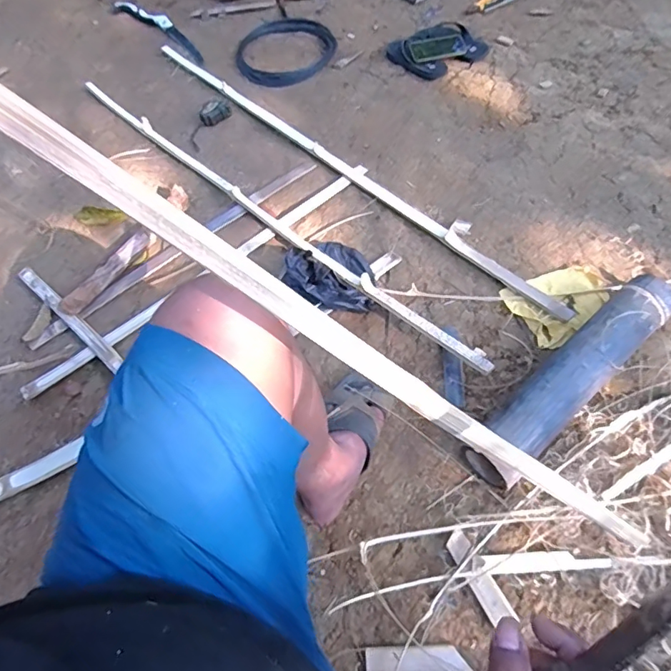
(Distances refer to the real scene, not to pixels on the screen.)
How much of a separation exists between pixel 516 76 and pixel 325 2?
80.1cm

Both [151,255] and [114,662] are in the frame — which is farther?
[151,255]

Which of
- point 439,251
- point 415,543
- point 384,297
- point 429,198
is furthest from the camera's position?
point 429,198

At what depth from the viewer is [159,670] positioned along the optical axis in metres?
0.268

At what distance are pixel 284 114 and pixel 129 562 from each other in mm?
1341

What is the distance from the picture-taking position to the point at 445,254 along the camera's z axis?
1.086m

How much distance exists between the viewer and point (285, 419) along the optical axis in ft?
1.508

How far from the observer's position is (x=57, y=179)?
4.531ft

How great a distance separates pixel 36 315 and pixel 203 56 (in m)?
1.043

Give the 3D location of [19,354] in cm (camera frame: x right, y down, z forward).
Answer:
(-66.9, 4.1, 107.2)

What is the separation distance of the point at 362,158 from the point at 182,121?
570mm

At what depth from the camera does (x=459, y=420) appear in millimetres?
399

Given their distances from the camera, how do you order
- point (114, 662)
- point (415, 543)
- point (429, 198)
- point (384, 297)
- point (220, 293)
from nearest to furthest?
point (114, 662)
point (220, 293)
point (415, 543)
point (384, 297)
point (429, 198)

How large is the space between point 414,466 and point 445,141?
34.61 inches

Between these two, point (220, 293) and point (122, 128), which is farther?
point (122, 128)

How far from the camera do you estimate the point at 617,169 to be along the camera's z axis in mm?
1182

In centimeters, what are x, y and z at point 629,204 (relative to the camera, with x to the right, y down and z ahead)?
(66.8, -29.7, 110.8)

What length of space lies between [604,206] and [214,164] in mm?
992

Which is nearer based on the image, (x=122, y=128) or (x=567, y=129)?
(x=567, y=129)

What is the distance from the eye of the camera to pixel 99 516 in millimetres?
384

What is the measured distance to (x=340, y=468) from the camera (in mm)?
732

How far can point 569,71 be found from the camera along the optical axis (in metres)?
1.455

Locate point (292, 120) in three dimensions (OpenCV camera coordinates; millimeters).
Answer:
(-123, -621, 1423)
